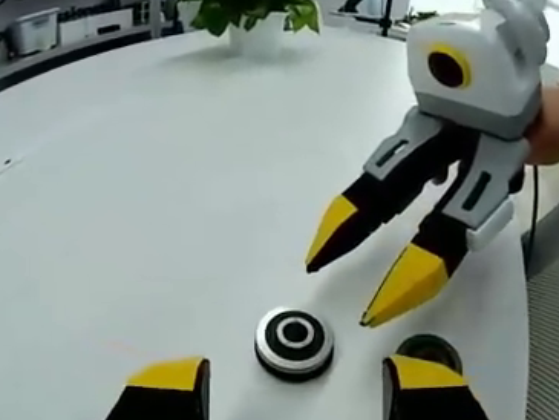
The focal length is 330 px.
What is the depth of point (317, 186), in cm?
30.9
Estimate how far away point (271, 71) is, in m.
0.646
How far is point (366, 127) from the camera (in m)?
0.439
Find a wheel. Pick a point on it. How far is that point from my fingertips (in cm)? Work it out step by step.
Where the fingertips would meet: pixel (319, 366), depth ≈ 11.6 cm
Wheel: pixel (291, 342), depth ≈ 15.7 cm
Forward = object depth - fingertip depth = 15.7 - 11.6 = 4.1 cm
Right of the fingertips ≈ -1.3 cm
Down from the fingertips ≈ 0.7 cm
Straight-line distance = sqrt(forward^2 + right^2 + down^2) = sqrt(4.1^2 + (-1.3)^2 + 0.7^2) = 4.4 cm
